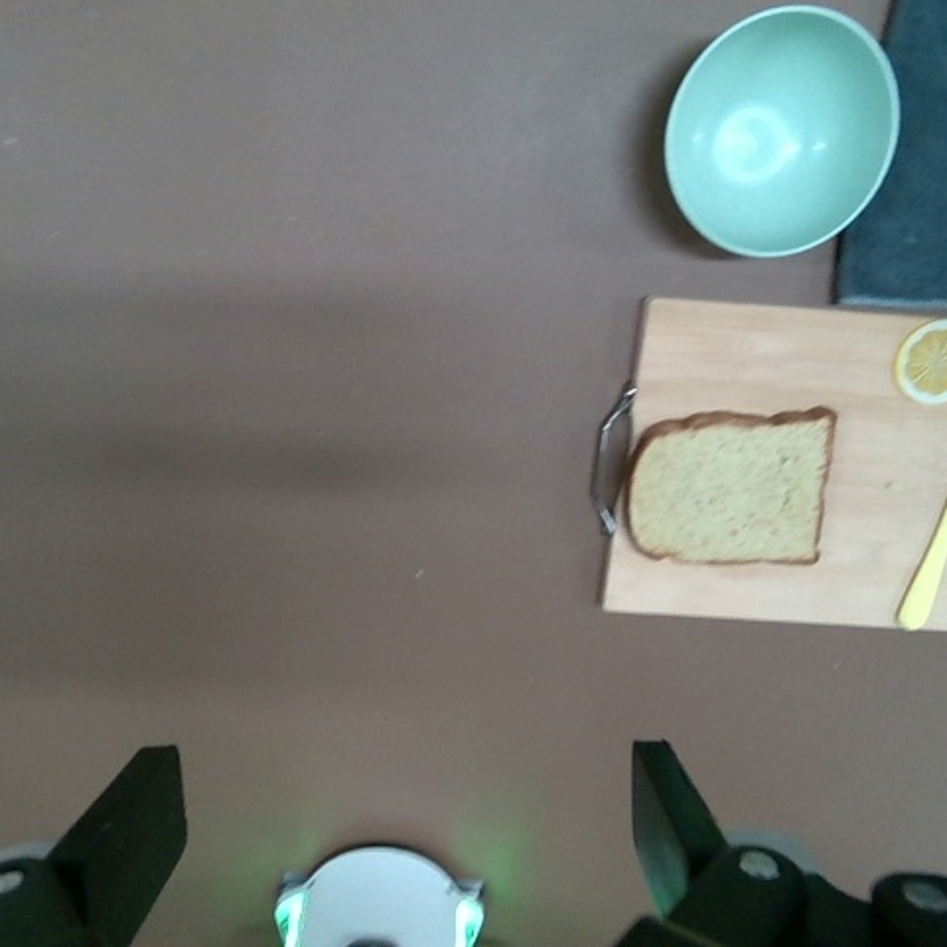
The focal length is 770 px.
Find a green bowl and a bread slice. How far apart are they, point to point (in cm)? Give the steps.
Green bowl: pixel (782, 127), depth ≈ 47.3 cm
Bread slice: pixel (732, 488), depth ≈ 55.6 cm
Offset in the image plane ≈ 22.7 cm
Depth offset = 55.6 − 47.3 = 8.3 cm
Total distance = √(offset in the image plane² + depth offset²) = √(22.7² + 8.3²) = 24.2 cm
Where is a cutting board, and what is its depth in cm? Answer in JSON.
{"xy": [849, 571], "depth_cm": 57.8}
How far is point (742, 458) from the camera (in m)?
0.55
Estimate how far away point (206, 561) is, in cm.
58.1
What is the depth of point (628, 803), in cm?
65.9
